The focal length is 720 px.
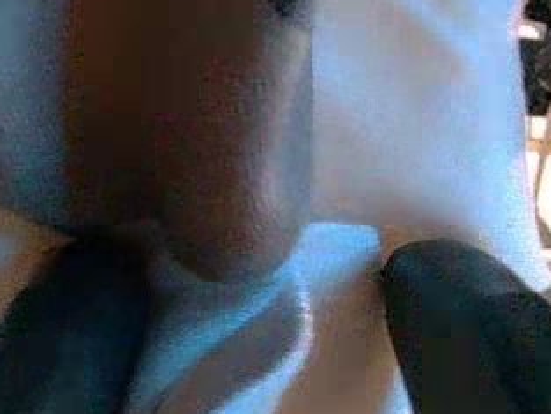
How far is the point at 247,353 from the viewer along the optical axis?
0.08m

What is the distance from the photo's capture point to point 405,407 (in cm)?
11.3

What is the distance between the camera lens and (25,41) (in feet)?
0.22

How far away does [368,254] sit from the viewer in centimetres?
10.3

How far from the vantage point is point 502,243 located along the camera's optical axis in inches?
4.26

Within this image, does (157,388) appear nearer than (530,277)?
Yes

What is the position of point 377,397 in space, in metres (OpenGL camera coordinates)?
(0.015, -0.029, -0.111)

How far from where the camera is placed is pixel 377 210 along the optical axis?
10.3cm

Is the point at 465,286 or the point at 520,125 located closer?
the point at 465,286

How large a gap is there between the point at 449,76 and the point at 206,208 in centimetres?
4.6

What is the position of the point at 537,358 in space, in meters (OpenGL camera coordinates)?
(0.025, -0.014, -0.070)

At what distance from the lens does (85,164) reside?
0.261 ft

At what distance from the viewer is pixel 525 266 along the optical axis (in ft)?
0.36

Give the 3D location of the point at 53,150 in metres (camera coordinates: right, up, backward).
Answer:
(-0.025, 0.006, -0.077)

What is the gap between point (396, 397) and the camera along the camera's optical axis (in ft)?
0.37

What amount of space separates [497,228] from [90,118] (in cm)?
6.3

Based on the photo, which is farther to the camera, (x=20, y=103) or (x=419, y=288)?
(x=419, y=288)

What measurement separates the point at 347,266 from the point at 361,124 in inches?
0.79

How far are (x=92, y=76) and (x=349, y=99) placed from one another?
0.04 metres
